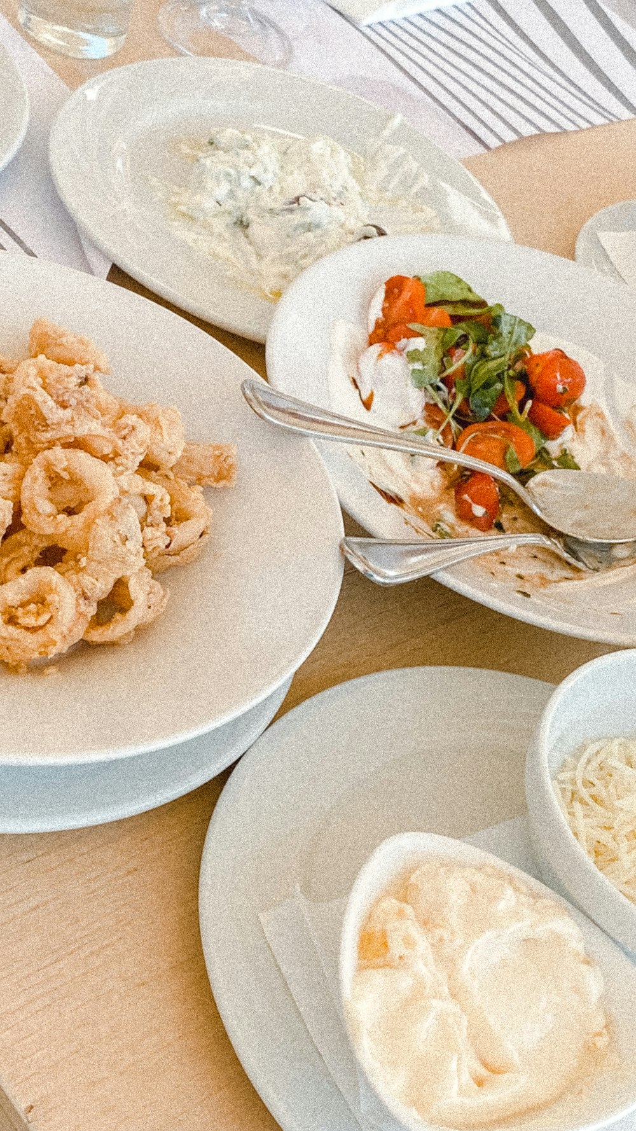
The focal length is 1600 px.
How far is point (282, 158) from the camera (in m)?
0.997
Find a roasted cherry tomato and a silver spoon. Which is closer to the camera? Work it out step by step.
Roasted cherry tomato: at (496, 443), depth ≈ 90.5 cm
Silver spoon: at (454, 553), depth ≈ 76.8 cm
Compare the depths: 76.8 < 90.5
Answer: silver spoon
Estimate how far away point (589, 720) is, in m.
0.738
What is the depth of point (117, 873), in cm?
68.6
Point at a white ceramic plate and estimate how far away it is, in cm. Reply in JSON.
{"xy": [189, 105], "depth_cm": 104.8}
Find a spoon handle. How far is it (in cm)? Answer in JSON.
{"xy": [362, 433], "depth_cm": 78.8}
